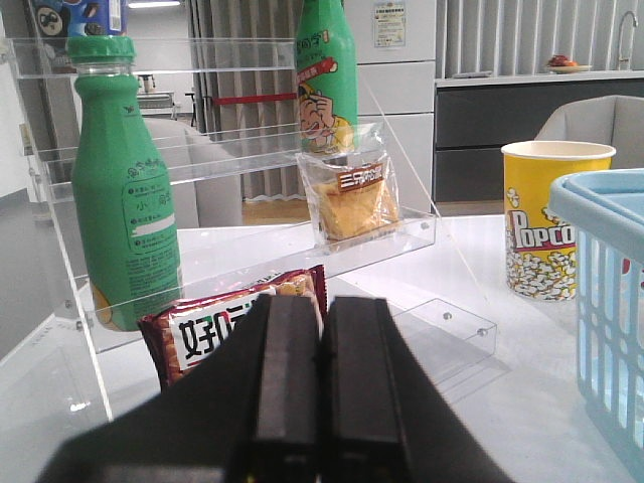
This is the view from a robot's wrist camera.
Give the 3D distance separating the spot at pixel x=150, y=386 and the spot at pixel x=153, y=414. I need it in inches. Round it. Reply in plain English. Just about 17 inches.
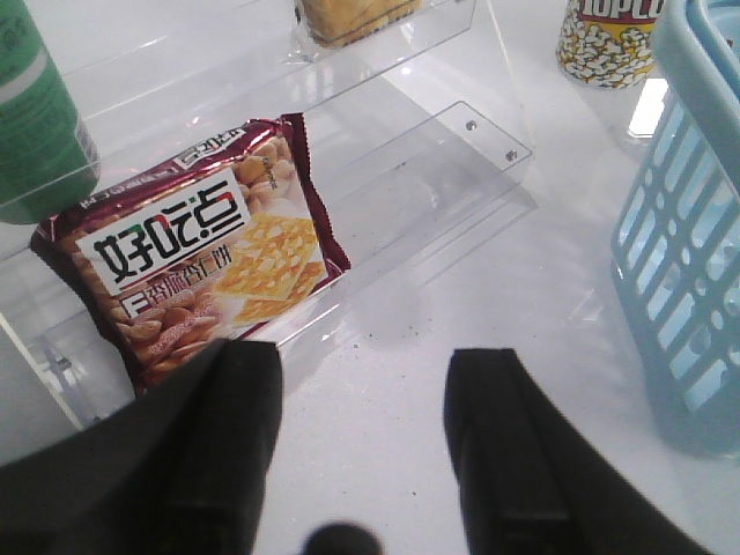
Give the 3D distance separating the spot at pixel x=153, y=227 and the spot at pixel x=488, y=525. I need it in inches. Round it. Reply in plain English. Just about 9 inches.
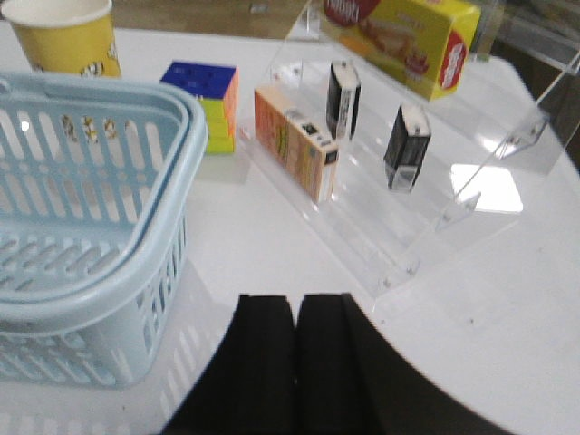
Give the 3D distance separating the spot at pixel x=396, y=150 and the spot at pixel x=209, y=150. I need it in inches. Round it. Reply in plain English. Just about 10 inches.
